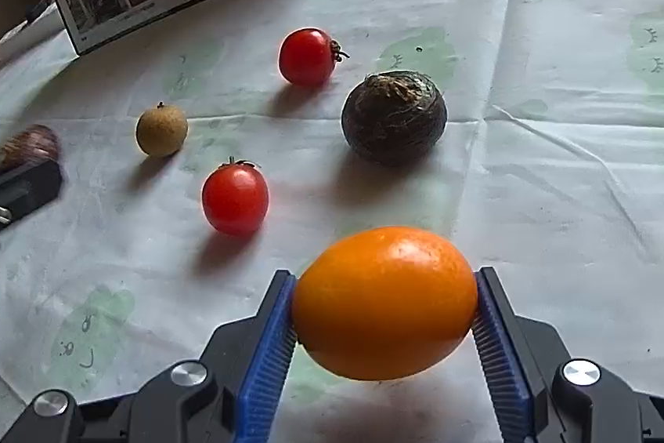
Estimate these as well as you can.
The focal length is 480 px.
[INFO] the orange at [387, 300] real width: 4cm
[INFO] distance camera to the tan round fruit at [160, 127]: 22cm
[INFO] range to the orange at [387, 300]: 10cm
